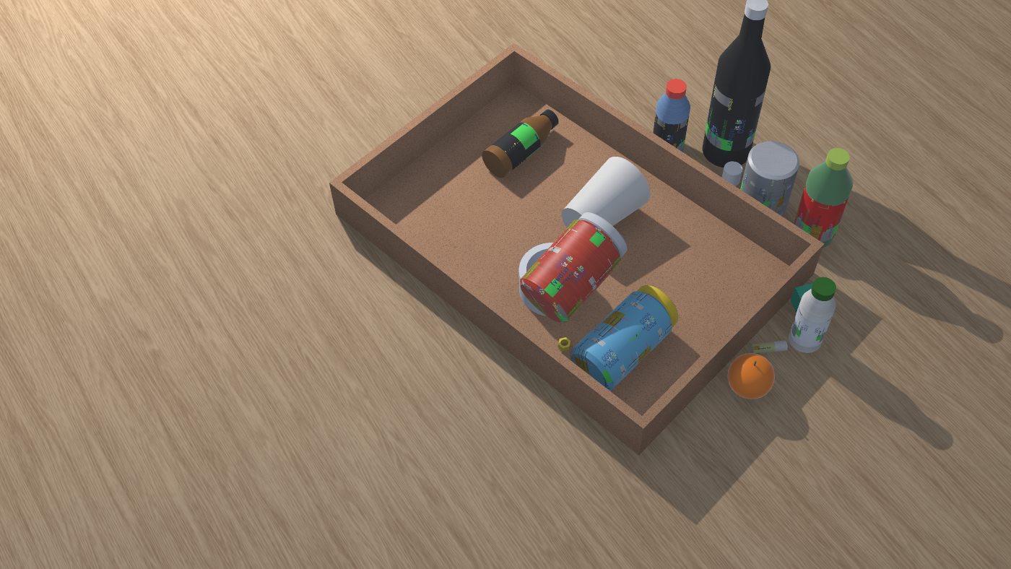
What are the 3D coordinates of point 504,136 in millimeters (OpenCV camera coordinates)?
(-2, -229, 1789)

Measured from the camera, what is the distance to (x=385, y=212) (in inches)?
69.55

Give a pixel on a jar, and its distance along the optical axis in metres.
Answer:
(625, 336), 1.544 metres

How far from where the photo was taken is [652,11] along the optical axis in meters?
2.019

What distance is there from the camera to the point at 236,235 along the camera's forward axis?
1750mm

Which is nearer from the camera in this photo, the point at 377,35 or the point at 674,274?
the point at 674,274

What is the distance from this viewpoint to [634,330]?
5.086ft

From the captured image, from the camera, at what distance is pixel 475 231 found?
174.3 centimetres

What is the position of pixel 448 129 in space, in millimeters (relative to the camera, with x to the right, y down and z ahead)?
(-92, -248, 1847)

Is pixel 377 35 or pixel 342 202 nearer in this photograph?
pixel 342 202

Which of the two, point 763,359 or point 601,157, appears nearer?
point 763,359

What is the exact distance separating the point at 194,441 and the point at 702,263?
0.762 meters

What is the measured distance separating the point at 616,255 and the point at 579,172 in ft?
0.924

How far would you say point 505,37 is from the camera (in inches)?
78.25

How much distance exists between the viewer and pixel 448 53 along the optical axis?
6.454 ft

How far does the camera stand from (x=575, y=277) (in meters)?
1.536

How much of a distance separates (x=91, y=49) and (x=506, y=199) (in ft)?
2.598

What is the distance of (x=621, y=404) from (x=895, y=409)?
1.264 feet
